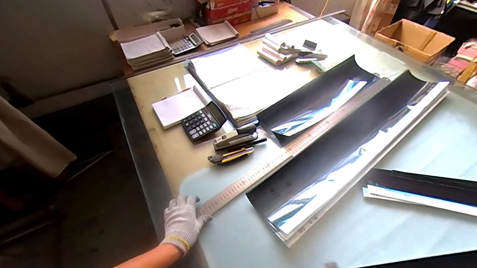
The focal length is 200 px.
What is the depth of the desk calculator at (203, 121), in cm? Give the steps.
Edges: (186, 133), (222, 110)
Actual size parallel to the image plane ≈ 15.3 cm
Size in pixels = √((222 − 186)² + (133 − 110)²) = 43 px
Depth = focal length × actual size ÷ size in pixels = 200 × 15.3 ÷ 43 = 71.2 cm
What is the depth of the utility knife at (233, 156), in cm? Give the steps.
Edges: (209, 161), (254, 150)
Actual size parallel to the image plane ≈ 15.0 cm
Size in pixels = √((254 − 209)² + (161 − 150)²) = 46 px
Depth = focal length × actual size ÷ size in pixels = 200 × 15.0 ÷ 46 = 65.2 cm
